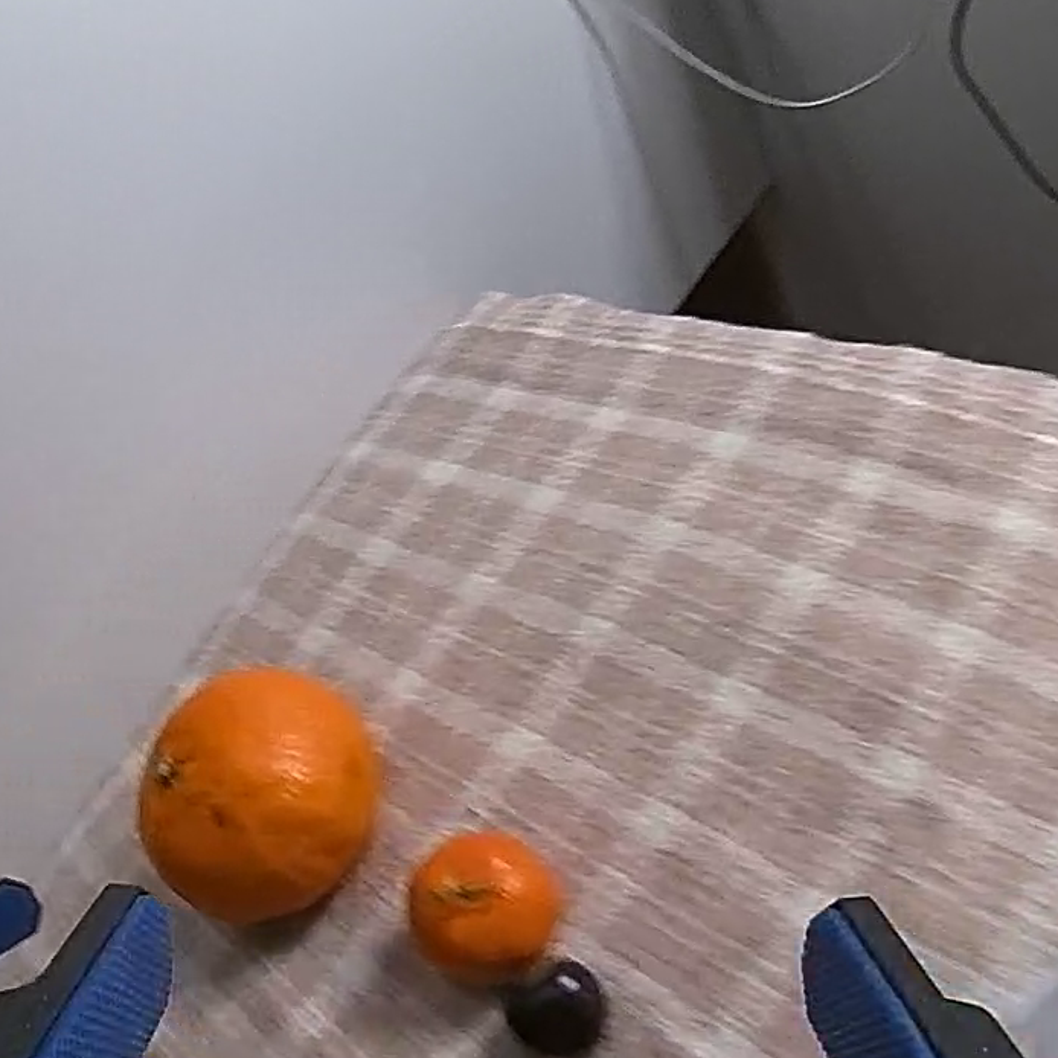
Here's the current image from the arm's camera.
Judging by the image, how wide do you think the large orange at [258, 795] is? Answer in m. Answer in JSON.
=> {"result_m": 0.066}
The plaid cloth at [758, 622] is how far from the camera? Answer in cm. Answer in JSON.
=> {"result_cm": 24.6}
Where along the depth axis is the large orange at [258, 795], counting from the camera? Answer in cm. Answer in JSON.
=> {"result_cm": 23.6}
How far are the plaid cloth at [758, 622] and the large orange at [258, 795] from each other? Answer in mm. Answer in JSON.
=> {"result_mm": 139}
